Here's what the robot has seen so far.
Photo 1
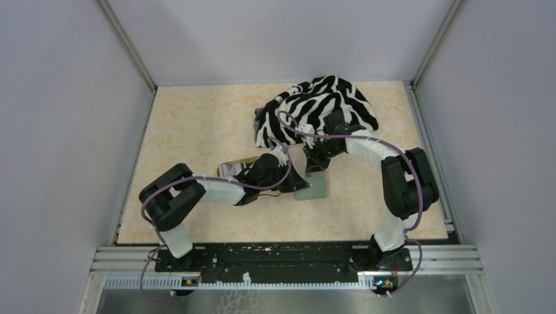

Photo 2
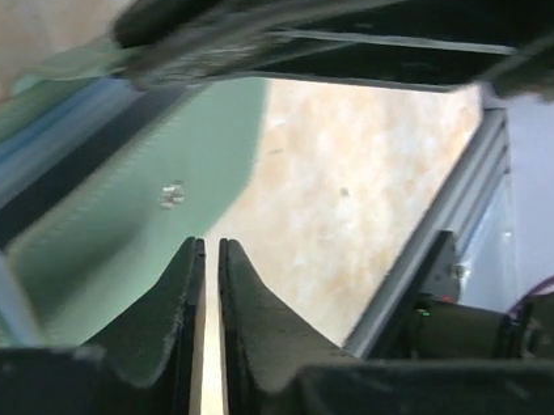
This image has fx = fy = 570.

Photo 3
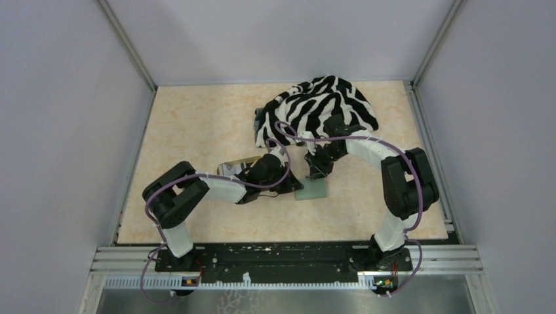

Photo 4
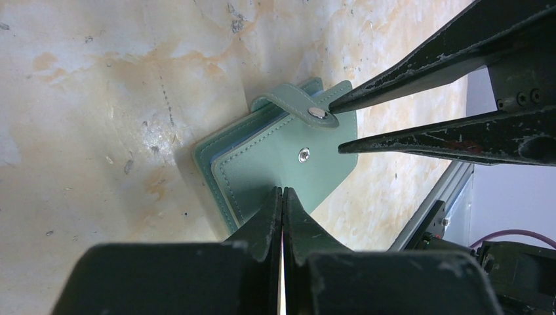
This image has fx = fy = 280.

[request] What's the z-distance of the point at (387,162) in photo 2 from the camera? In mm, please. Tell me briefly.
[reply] 386 mm, roughly.
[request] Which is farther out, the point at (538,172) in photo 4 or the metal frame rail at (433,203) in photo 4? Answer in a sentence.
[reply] The point at (538,172) in photo 4 is the more distant one.
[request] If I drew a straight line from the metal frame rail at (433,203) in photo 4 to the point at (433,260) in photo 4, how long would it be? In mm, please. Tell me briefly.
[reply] Around 448 mm.
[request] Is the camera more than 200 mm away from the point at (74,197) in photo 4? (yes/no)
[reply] No
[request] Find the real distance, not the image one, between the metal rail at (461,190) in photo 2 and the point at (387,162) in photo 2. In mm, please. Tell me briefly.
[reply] Around 167 mm, point to point.
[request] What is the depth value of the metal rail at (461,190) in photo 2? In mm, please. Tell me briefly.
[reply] Estimated at 526 mm.
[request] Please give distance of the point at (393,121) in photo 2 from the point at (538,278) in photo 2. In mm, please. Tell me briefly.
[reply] About 436 mm apart.
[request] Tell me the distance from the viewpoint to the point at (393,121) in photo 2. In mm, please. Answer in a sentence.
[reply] The camera is 390 mm from the point at (393,121) in photo 2.
